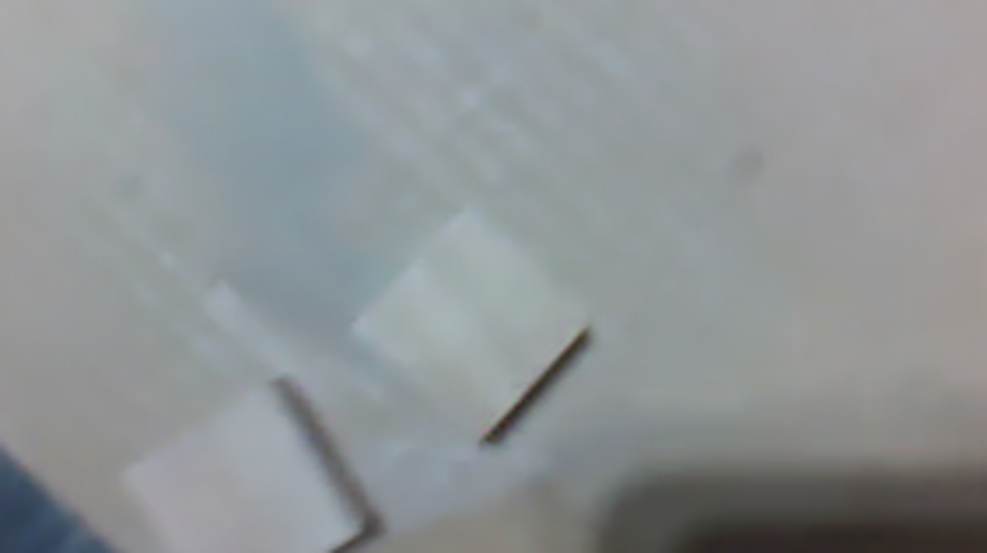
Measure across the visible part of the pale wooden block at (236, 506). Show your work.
Physical size ~ 3.2 cm
Edges: (164, 551), (328, 450)
Size in pixels = sqrt((328 - 164)**2 + (551 - 450)**2) = 193 px
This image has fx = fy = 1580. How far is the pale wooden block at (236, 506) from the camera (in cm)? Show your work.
Distance = focal length * physical size / size in pixels = 1580 * 3.2 / 193 = 26.2 cm
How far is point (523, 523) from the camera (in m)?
0.303
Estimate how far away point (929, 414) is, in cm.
30.6
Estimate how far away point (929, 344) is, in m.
0.306
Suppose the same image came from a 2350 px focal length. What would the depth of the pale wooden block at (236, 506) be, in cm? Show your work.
Distance = focal length * physical size / size in pixels = 2350 * 3.2 / 193 = 39.0 cm
